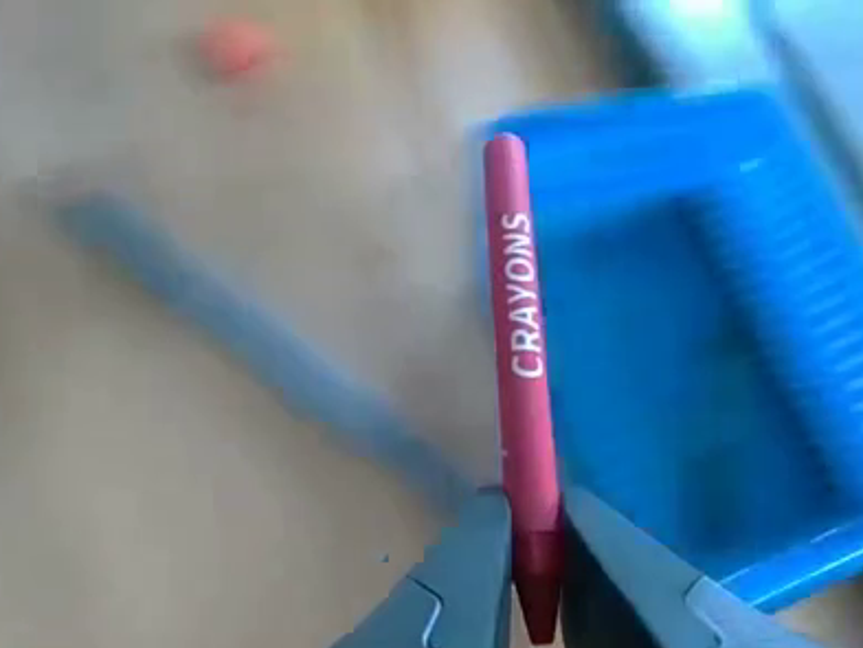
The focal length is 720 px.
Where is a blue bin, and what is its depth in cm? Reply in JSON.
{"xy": [758, 427], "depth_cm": 25.2}
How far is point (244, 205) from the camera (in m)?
0.232
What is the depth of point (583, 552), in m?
0.085
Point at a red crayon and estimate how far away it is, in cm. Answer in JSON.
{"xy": [519, 473], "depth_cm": 10.0}
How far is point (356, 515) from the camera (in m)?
0.206
